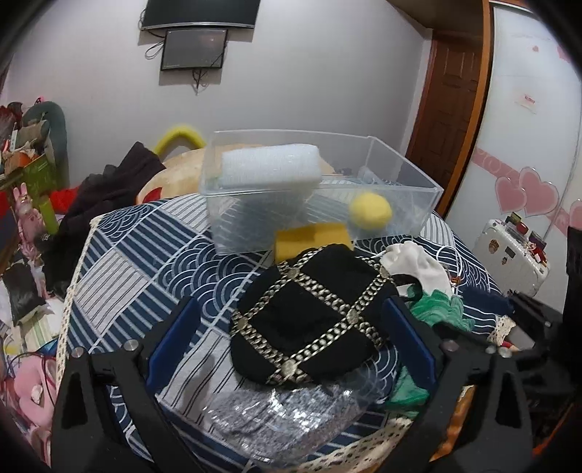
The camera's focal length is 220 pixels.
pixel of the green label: not in frame
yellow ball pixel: (370, 210)
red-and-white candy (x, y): red-and-white candy not found
